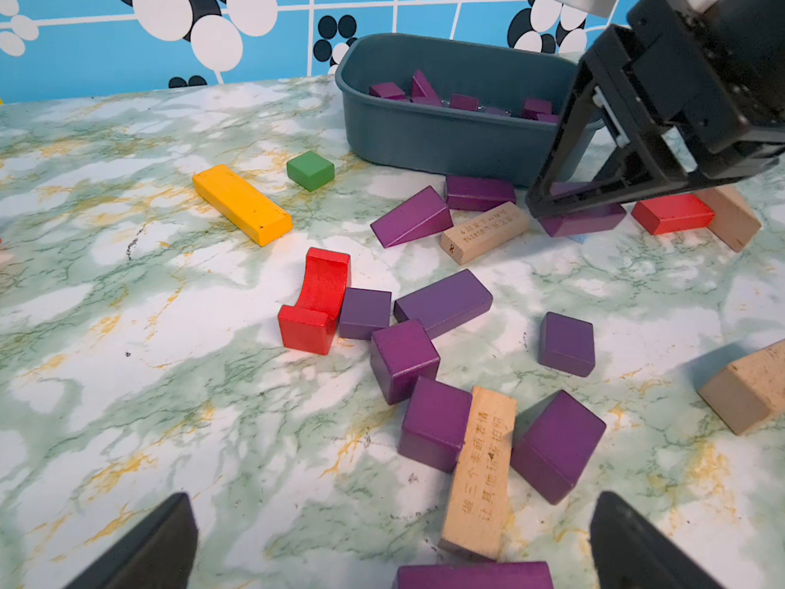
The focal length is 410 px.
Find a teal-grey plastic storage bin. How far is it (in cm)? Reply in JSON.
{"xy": [399, 134], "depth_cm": 35.5}
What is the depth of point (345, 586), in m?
0.175
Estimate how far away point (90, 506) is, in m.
0.187
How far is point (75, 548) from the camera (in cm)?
17.6
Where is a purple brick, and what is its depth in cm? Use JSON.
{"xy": [552, 453], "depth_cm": 19.7}
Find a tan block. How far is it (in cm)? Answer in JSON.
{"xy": [777, 377], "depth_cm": 22.5}
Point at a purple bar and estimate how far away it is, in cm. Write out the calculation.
Pixel: (444, 304)
Endpoints: (433, 283), (453, 328)
Apparent size = sqrt((453 - 433)**2 + (328 - 283)**2) = 49 px
Physical size ~ 3.1 cm
Depth = focal length * physical size / apparent size = 410 * 3.1 / 49 = 25.9 cm
